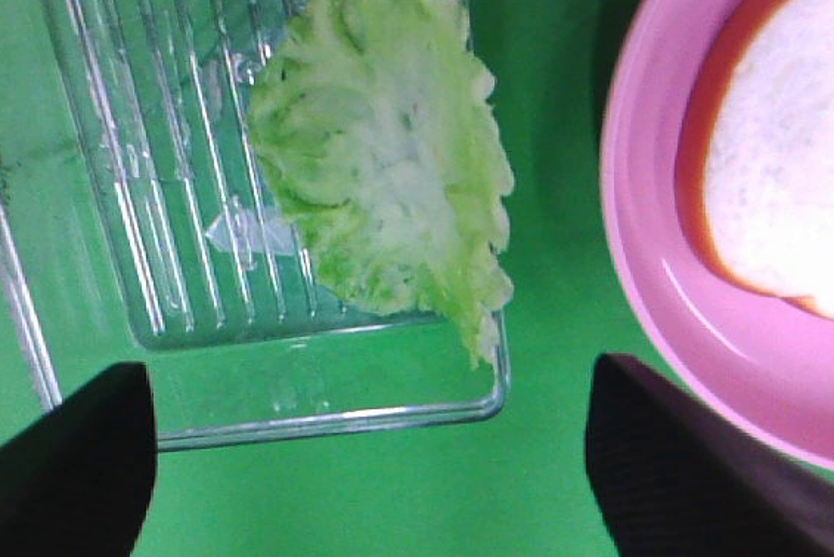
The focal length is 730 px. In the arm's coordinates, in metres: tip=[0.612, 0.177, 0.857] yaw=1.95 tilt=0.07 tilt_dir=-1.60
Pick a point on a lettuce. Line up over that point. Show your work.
Lettuce: pixel (375, 132)
Going straight down, the gripper lands at: (386, 202)
Gap right in the picture ~ -0.004 m
Gap up in the picture ~ 0.022 m
Picture right, in the arm's axes = (cos(yaw), sin(yaw)) = (cos(1.95), sin(1.95)) = (-0.370, 0.929)
Picture up, in the arm's axes = (-sin(yaw), cos(yaw)) = (-0.929, -0.370)
Move = gap right * picture right + gap up * picture up = -0.004 * (-0.370, 0.929) + 0.022 * (-0.929, -0.370) = (-0.019, -0.012) m
New position = tip + move = (0.612, 0.177) + (-0.019, -0.012) = (0.593, 0.165) m
Length of the move = sqrt((-0.019)**2 + (-0.012)**2) = 0.022 m
Lined up before the move (within 0.02 m)? 0.022 >= 0.02, so no
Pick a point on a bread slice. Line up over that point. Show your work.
Bread slice: pixel (759, 161)
Going straight down, the gripper lands at: (386, 202)
Gap right in the picture ~ 0.101 m
Gap up in the picture ~ 0.021 m
Picture right, in the arm's axes = (cos(yaw), sin(yaw)) = (cos(1.95), sin(1.95)) = (-0.370, 0.929)
Picture up, in the arm's axes = (-sin(yaw), cos(yaw)) = (-0.929, -0.370)
Move = gap right * picture right + gap up * picture up = 0.101 * (-0.370, 0.929) + 0.021 * (-0.929, -0.370) = (-0.057, 0.086) m
New position = tip + move = (0.612, 0.177) + (-0.057, 0.086) = (0.555, 0.263) m
Length of the move = sqrt((-0.057)**2 + 0.086**2) = 0.103 m
Lined up before the move (within 0.02 m)? 0.103 >= 0.02, so no
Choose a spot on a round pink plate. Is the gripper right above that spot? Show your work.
Round pink plate: pixel (756, 355)
Going straight down, the gripper lands at: (386, 202)
Gap right in the picture ~ 0.115 m
Gap up in the picture ~ -0.041 m
Picture right, in the arm's axes = (cos(yaw), sin(yaw)) = (cos(1.95), sin(1.95)) = (-0.370, 0.929)
Picture up, in the arm's axes = (-sin(yaw), cos(yaw)) = (-0.929, -0.370)
Move = gap right * picture right + gap up * picture up = 0.115 * (-0.370, 0.929) + (-0.041) * (-0.929, -0.370) = (-0.004, 0.122) m
New position = tip + move = (0.612, 0.177) + (-0.004, 0.122) = (0.608, 0.299) m
Length of the move = sqrt((-0.004)**2 + 0.122**2) = 0.122 m
Lined up (within 0.02 m)? 0.122 >= 0.02, so no
